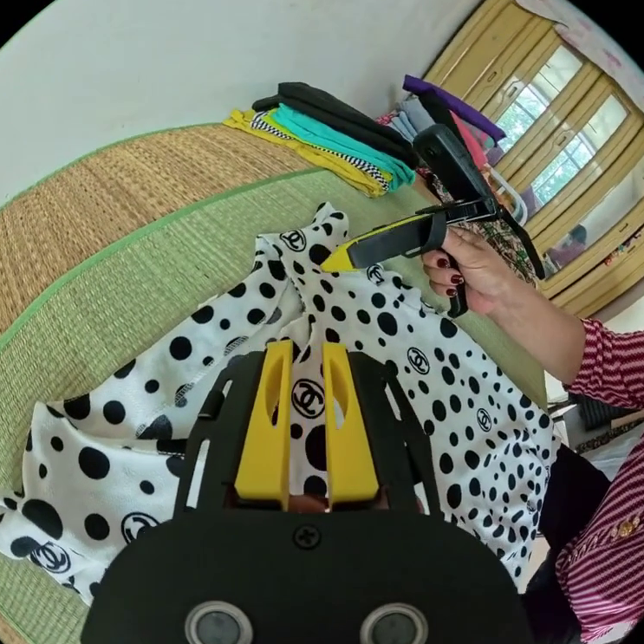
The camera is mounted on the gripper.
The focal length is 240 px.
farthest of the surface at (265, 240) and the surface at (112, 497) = surface at (265, 240)
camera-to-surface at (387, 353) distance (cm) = 28
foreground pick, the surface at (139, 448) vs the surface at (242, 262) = surface at (139, 448)
